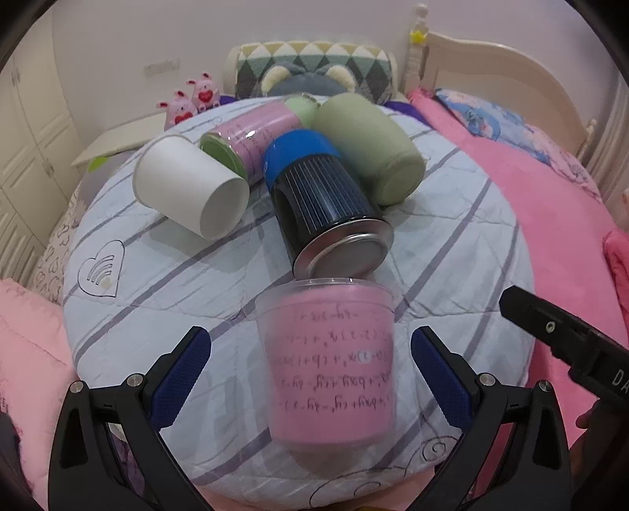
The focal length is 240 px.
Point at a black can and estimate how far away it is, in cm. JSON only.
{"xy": [335, 233], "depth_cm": 12.0}
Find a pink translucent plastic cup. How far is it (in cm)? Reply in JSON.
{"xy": [326, 332], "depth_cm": 8.8}
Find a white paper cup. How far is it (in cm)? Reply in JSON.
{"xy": [180, 181], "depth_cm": 14.9}
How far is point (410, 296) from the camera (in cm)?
15.7
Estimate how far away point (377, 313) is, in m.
0.10
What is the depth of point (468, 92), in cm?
85.1
